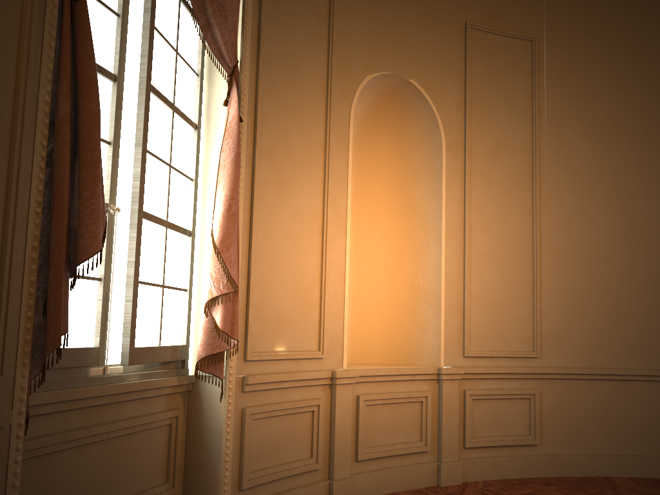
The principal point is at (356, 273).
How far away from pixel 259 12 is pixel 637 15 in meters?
3.64

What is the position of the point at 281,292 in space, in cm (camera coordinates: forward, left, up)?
(353, 46, -11)

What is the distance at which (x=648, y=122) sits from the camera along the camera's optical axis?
5059 mm

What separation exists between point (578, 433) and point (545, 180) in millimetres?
2167

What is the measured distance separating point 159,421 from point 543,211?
3.54m

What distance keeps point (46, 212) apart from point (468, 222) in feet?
10.9

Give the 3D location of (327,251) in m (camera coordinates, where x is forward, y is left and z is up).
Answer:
(3.85, 0.19, 0.15)

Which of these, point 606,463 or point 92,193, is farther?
point 606,463

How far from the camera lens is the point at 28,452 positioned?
2185 mm

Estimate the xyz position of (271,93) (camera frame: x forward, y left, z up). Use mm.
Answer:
(3523, 522, 1110)

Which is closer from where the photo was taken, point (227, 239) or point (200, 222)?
point (227, 239)

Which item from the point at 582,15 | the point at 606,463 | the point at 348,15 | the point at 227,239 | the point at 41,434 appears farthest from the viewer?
the point at 582,15

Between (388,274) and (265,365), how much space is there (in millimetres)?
1668

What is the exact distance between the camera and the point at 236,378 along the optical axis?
3.19m

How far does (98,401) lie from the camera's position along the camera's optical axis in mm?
2535

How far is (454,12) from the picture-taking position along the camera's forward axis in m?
4.80

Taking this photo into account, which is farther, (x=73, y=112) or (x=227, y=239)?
(x=227, y=239)

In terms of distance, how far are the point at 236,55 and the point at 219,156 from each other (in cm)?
59

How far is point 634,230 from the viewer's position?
4.97 m

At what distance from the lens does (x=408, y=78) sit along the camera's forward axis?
4.51m

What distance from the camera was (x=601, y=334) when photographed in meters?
4.88

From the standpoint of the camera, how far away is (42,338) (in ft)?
6.69

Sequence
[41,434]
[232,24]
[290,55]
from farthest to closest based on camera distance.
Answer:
[290,55] → [232,24] → [41,434]
